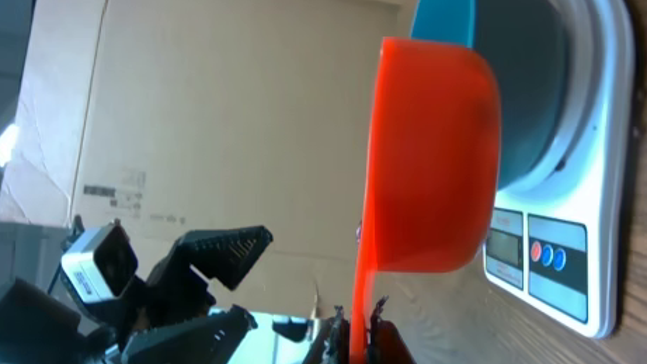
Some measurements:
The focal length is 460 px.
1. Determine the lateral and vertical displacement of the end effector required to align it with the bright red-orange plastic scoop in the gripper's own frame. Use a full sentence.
Getting the TCP in line with the bright red-orange plastic scoop takes 1.3 centimetres to the right and 4.4 centimetres up.
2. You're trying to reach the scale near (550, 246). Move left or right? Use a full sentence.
With respect to the fingers, the scale is located on the right.
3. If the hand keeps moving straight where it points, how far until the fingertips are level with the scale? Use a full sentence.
Projected onto the approach axis, the distance from the fingertips to the scale comes to 17.0 centimetres.
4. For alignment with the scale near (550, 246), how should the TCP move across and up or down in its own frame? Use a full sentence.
The sideways and vertical offset from the gripper's axis to the scale near (550, 246) is 11.2 centimetres to the right and 8.8 centimetres down.
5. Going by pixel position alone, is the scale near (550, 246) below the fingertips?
No.
